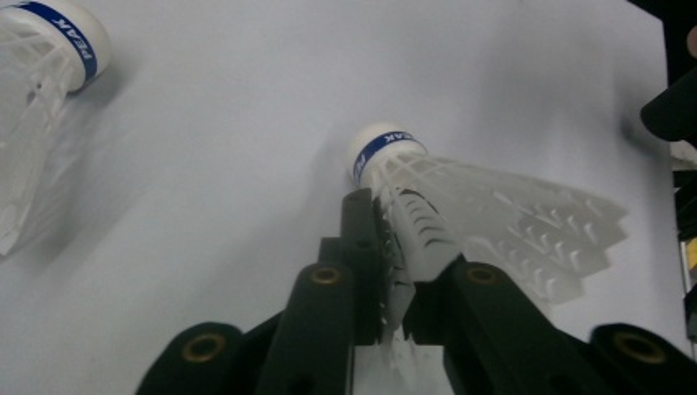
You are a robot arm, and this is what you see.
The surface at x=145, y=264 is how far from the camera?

about 4.2 in

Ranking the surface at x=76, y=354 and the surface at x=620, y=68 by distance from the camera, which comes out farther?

the surface at x=620, y=68

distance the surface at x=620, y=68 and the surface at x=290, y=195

about 9.1 in

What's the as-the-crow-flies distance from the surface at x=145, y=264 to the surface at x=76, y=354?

about 1.1 in

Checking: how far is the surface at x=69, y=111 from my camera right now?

about 4.8 in

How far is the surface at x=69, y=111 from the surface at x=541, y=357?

about 6.0 in

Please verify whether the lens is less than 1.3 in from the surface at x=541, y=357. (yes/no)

no

